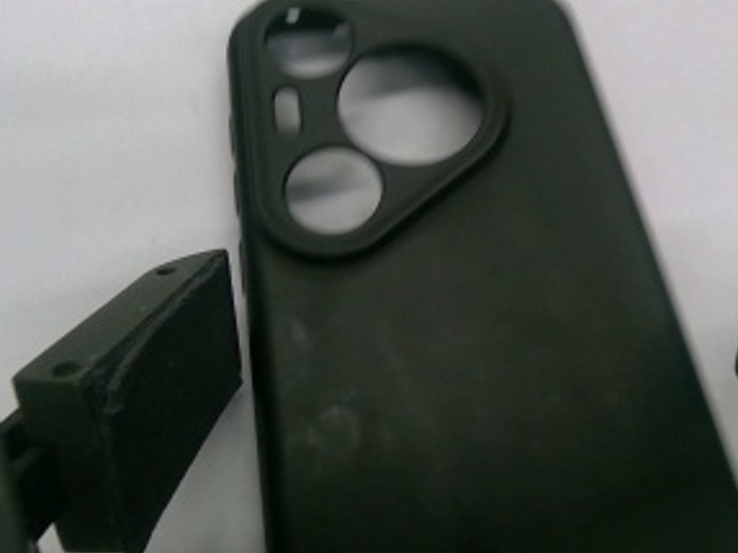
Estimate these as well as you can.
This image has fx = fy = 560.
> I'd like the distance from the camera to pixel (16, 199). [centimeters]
11.9
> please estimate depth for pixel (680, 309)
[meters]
0.107
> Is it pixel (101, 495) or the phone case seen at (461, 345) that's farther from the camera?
phone case seen at (461, 345)
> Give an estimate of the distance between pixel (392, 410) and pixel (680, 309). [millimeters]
63
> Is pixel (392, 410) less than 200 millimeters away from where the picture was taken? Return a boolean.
true
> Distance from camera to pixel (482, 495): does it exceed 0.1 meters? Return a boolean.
false
